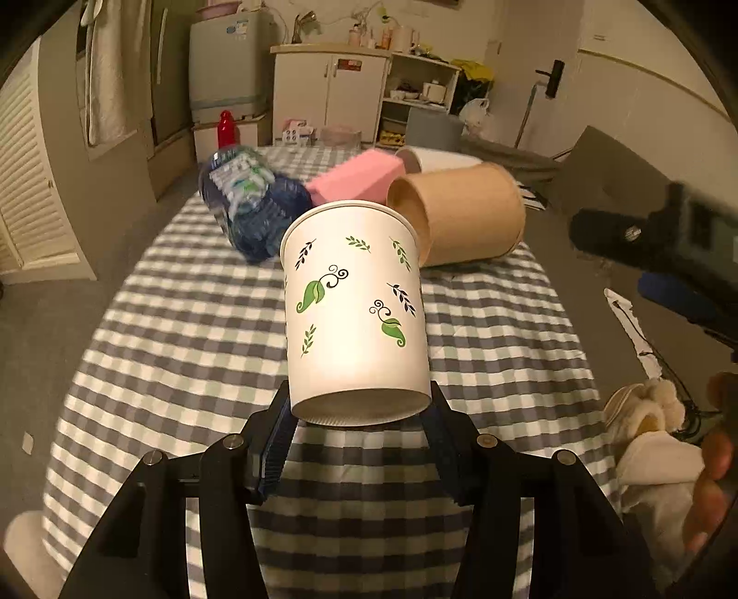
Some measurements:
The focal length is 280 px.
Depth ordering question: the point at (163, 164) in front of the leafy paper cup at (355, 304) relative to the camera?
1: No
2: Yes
1
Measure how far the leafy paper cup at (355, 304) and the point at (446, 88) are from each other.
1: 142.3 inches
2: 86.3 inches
2
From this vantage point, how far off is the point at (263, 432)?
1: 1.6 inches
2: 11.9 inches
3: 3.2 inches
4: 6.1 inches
3
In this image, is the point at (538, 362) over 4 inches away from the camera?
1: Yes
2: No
1
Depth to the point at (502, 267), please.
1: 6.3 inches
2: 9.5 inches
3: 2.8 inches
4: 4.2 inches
2
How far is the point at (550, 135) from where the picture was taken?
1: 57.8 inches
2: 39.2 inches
2
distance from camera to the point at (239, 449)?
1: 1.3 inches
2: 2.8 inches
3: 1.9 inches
2
